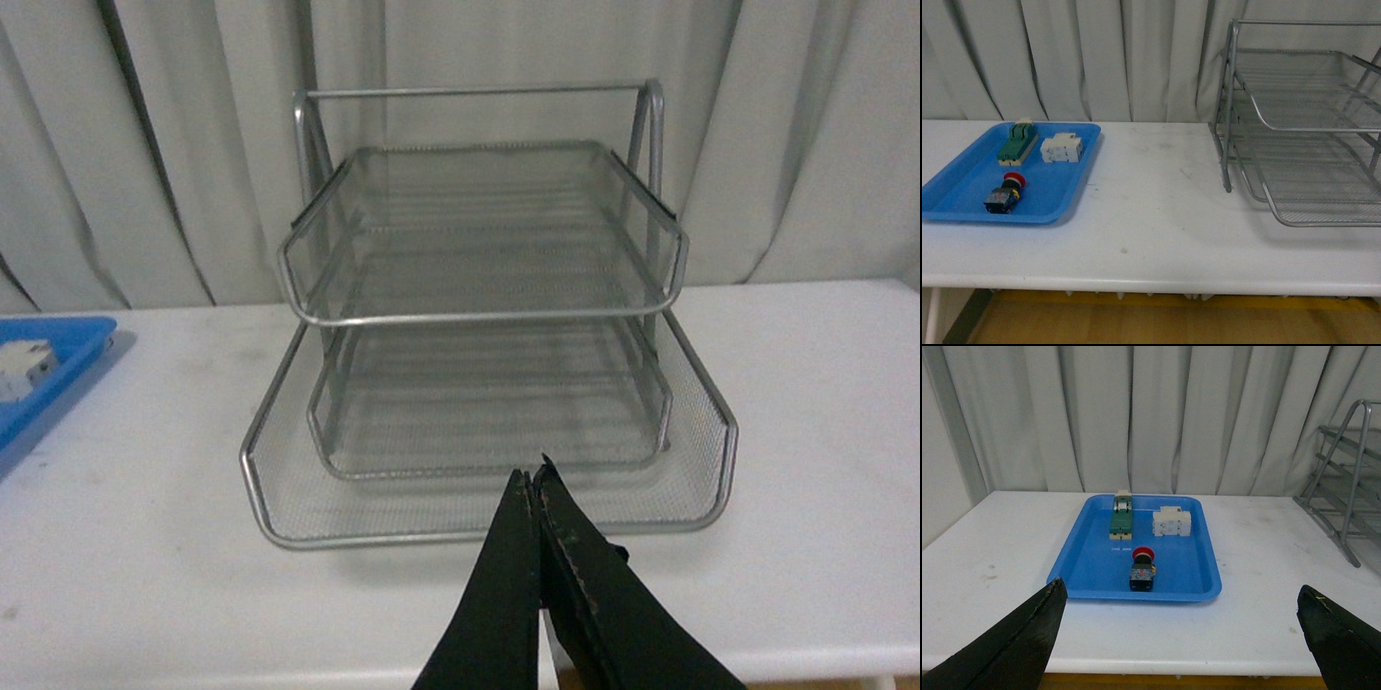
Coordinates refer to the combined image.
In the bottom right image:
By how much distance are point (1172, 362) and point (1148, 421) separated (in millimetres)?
126

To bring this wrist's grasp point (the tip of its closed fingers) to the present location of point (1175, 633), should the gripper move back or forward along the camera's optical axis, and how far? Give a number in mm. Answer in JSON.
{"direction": "forward", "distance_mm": 287}

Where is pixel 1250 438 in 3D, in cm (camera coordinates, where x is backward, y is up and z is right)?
(-65.8, 19.3, 23.0)

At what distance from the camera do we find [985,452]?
0.675 metres

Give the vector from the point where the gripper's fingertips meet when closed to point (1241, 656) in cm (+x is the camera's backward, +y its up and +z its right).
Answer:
(-25.9, -14.9, 10.6)

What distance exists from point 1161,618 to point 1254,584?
17.3 cm

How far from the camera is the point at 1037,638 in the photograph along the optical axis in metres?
0.081

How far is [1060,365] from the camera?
57.1cm

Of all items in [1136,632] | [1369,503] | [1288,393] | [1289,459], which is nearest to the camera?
[1136,632]

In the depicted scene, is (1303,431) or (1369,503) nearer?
(1369,503)

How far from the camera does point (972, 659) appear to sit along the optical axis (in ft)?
0.208

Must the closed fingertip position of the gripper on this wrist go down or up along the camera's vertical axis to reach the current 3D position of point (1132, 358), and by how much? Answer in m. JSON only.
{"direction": "up", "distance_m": 0.345}

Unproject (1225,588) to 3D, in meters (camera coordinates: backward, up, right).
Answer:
(-0.466, -0.108, 0.121)

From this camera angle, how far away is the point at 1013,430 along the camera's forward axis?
2.105ft

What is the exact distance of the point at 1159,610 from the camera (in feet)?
1.393

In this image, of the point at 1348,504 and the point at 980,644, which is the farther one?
the point at 1348,504

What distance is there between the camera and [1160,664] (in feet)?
1.145

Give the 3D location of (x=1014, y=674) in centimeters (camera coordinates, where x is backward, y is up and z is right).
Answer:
(-7.1, -3.8, -3.4)

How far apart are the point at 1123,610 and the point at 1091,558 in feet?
0.457

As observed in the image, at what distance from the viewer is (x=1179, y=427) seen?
630 millimetres

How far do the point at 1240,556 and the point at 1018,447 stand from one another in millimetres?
550

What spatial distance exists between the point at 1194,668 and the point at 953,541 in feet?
1.685

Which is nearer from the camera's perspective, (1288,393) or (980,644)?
(980,644)

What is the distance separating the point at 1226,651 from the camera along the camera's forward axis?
1.206ft

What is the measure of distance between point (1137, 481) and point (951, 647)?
491 mm

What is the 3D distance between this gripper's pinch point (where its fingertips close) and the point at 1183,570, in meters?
0.408

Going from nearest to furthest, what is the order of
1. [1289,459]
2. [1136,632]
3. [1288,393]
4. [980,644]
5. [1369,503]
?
[980,644] → [1136,632] → [1369,503] → [1288,393] → [1289,459]
